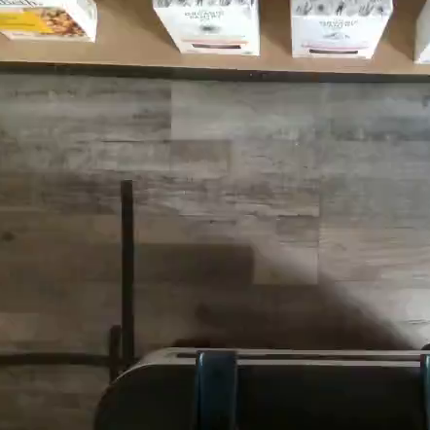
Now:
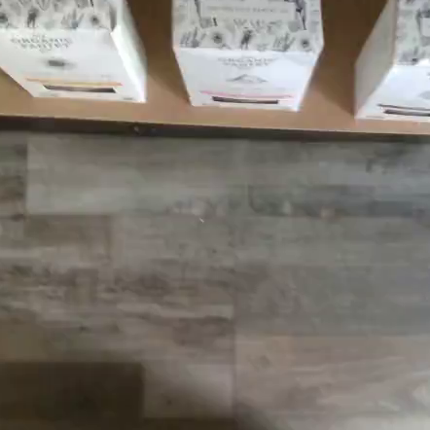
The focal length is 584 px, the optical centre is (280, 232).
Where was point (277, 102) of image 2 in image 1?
[356, 52]
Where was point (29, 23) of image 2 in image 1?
[198, 2]
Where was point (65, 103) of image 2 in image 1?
[203, 56]
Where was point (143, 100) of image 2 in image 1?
[257, 54]
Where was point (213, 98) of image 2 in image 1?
[310, 51]
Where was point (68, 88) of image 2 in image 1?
[208, 46]
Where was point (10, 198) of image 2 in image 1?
[159, 128]
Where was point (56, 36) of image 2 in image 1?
[214, 10]
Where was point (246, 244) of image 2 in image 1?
[329, 161]
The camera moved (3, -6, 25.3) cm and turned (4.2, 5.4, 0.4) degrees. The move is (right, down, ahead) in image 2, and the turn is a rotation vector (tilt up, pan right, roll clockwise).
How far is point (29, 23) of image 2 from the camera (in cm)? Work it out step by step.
Match in image 1: (198, 2)
Lens distortion: small
With the camera's turn undone = (198, 2) rotated by (-4.2, -5.4, -0.4) degrees = (142, 47)
Disparity in x = 142 - 29 = 113 px
Pixels from centre = 142 - 280 = -138 px
Depth = (focal length × move right - pixels from centre × move ahead) / disparity = (584 × 3 - (-138) × 25.3) / 113 = (1752 - (-3491.4)) / 113 = 5243.4 / 113 = 46.4 cm
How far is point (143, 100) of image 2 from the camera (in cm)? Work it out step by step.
Match in image 1: (257, 54)
Lens distortion: small
With the camera's turn undone = (257, 54) rotated by (-4.2, -5.4, -0.4) degrees = (201, 99)
Disparity in x = 201 - 143 = 58 px
Pixels from centre = 201 - 280 = -79 px
Depth = (focal length × move right - pixels from centre × move ahead) / disparity = (584 × 3 - (-79) × 25.3) / 58 = (1752 - (-1998.7)) / 58 = 3750.7 / 58 = 64.7 cm
